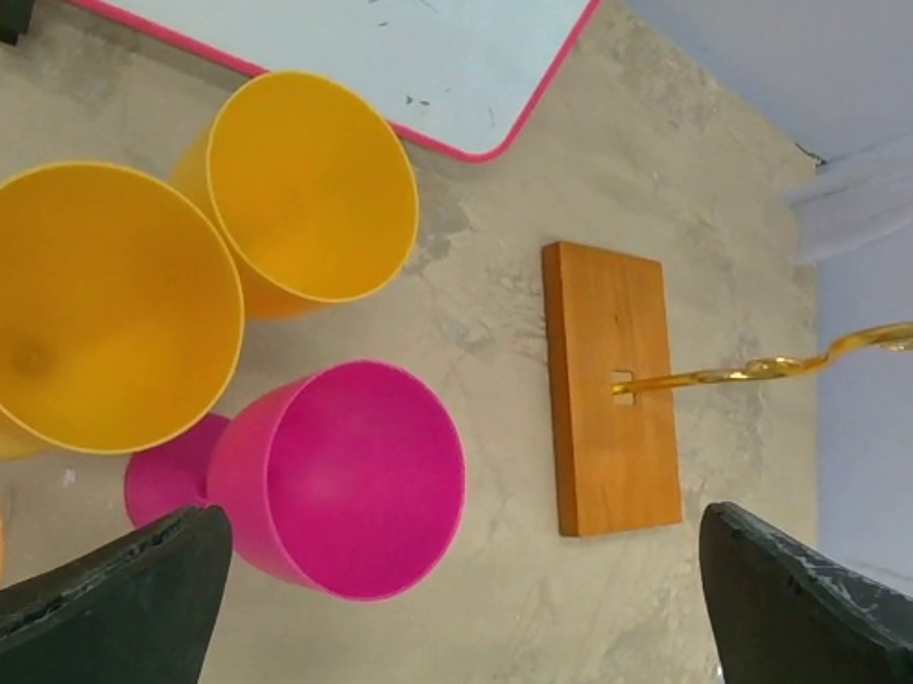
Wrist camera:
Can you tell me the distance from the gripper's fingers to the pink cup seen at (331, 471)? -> 21.7cm
